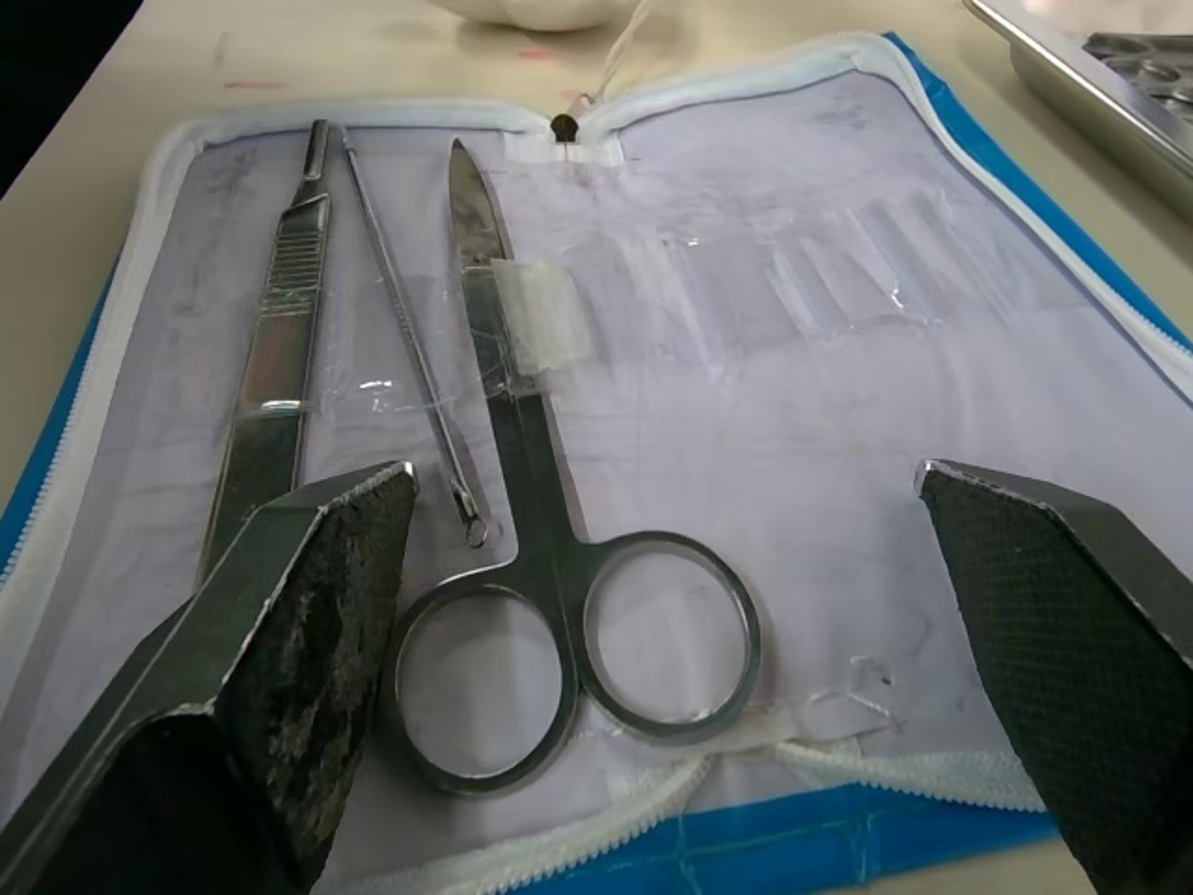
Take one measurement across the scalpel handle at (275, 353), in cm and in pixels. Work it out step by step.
Real size ~ 1.0 cm
Opposite edges: (250, 348), (310, 362)
Apparent size = sqrt((310 - 250)**2 + (362 - 348)**2) = 62 px
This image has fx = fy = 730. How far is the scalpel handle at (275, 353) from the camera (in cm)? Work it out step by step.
Distance from the camera = focal length * real size / apparent size = 730 * 1.0 / 62 = 11.8 cm
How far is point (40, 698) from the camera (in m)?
0.08
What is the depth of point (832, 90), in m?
0.18
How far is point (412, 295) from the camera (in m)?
0.13
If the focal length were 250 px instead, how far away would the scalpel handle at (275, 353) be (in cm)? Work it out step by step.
Distance from the camera = focal length * real size / apparent size = 250 * 1.0 / 62 = 4.0 cm
